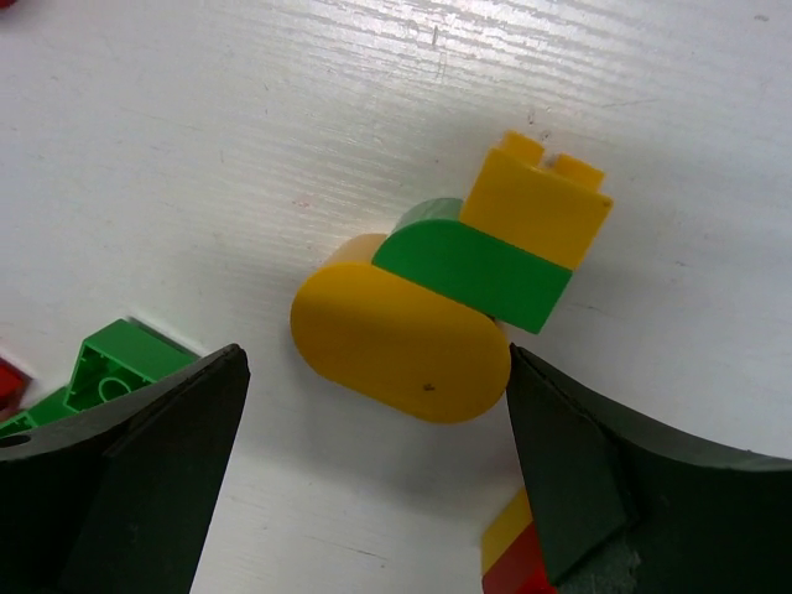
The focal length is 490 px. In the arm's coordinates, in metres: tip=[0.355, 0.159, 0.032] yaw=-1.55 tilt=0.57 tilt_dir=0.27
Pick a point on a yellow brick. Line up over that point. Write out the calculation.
Yellow brick: at (515, 519)
Going straight down, the gripper lands at: (375, 358)
Gap right in the image ≈ 0.049 m
Gap up in the image ≈ -0.068 m
Image right, in the arm's axes = (cos(yaw), sin(yaw)) = (cos(-1.55), sin(-1.55)) = (0.021, -1.000)
Image up, in the arm's axes = (-sin(yaw), cos(yaw)) = (1.000, 0.021)
Move = gap right × image right + gap up × image up = 0.049 × (0.021, -1.000) + (-0.068) × (1.000, 0.021) = (-0.067, -0.050) m
Goal = tip + move = (0.355, 0.159) + (-0.067, -0.050) = (0.288, 0.109) m
Length of the move = √((-0.067)² + (-0.050)²) = 0.084 m
Lined up before the move (within 0.02 m)? 0.084 ≥ 0.02, so no
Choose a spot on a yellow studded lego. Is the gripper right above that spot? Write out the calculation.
Yellow studded lego: at (546, 210)
Going straight down, the gripper lands at: (375, 358)
Gap right in the image ≈ 0.044 m
Gap up in the image ≈ 0.048 m
Image right, in the arm's axes = (cos(yaw), sin(yaw)) = (cos(-1.55), sin(-1.55)) = (0.021, -1.000)
Image up, in the arm's axes = (-sin(yaw), cos(yaw)) = (1.000, 0.021)
Move = gap right × image right + gap up × image up = 0.044 × (0.021, -1.000) + 0.048 × (1.000, 0.021) = (0.049, -0.043) m
Goal = tip + move = (0.355, 0.159) + (0.049, -0.043) = (0.404, 0.116) m
Length of the move = √(0.049² + (-0.043)²) = 0.065 m
Lined up (within 0.02 m)? 0.065 ≥ 0.02, so no
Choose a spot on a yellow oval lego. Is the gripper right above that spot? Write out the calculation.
Yellow oval lego: at (384, 337)
Going straight down, the gripper lands at: (375, 358)
Gap right in the image ≈ 0.005 m
Gap up in the image ≈ 0.014 m
Image right, in the arm's axes = (cos(yaw), sin(yaw)) = (cos(-1.55), sin(-1.55)) = (0.021, -1.000)
Image up, in the arm's axes = (-sin(yaw), cos(yaw)) = (1.000, 0.021)
Move = gap right × image right + gap up × image up = 0.005 × (0.021, -1.000) + 0.014 × (1.000, 0.021) = (0.014, -0.005) m
Goal = tip + move = (0.355, 0.159) + (0.014, -0.005) = (0.369, 0.154) m
Length of the move = √(0.014² + (-0.005)²) = 0.015 m
Lined up (within 0.02 m)? 0.015 < 0.02, so yes
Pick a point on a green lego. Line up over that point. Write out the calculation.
Green lego: at (460, 262)
Going straight down, the gripper lands at: (375, 358)
Gap right in the image ≈ 0.025 m
Gap up in the image ≈ 0.034 m
Image right, in the arm's axes = (cos(yaw), sin(yaw)) = (cos(-1.55), sin(-1.55)) = (0.021, -1.000)
Image up, in the arm's axes = (-sin(yaw), cos(yaw)) = (1.000, 0.021)
Move = gap right × image right + gap up × image up = 0.025 × (0.021, -1.000) + 0.034 × (1.000, 0.021) = (0.035, -0.024) m
Goal = tip + move = (0.355, 0.159) + (0.035, -0.024) = (0.390, 0.135) m
Length of the move = √(0.035² + (-0.024)²) = 0.042 m
Lined up before the move (within 0.02 m)? 0.042 ≥ 0.02, so no
